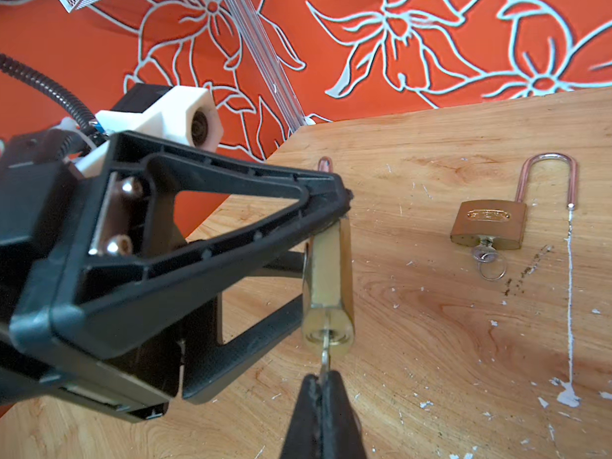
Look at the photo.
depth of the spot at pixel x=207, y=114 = 7.3 in
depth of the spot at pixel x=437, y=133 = 18.4 in
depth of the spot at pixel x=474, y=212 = 12.2 in
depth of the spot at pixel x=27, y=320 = 3.1 in
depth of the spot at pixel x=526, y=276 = 10.2 in
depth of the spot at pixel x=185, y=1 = 23.8 in
